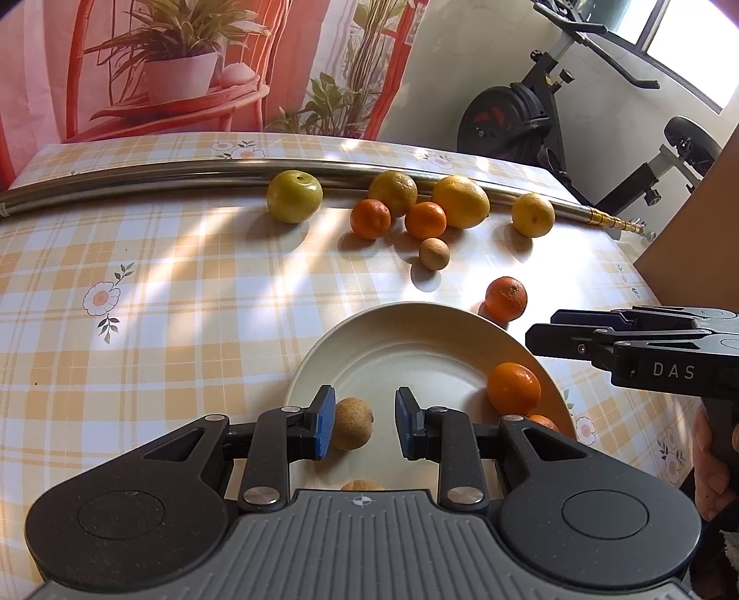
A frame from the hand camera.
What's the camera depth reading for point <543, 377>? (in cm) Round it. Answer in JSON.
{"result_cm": 22}
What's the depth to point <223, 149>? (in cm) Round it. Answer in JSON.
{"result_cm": 34}
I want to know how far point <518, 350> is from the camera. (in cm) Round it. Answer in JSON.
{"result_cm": 23}
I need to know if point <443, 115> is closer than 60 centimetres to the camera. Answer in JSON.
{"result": false}
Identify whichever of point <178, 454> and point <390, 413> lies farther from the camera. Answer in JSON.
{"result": "point <390, 413>"}
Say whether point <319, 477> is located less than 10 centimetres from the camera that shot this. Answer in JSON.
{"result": false}
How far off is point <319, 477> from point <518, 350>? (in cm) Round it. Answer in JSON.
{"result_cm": 16}
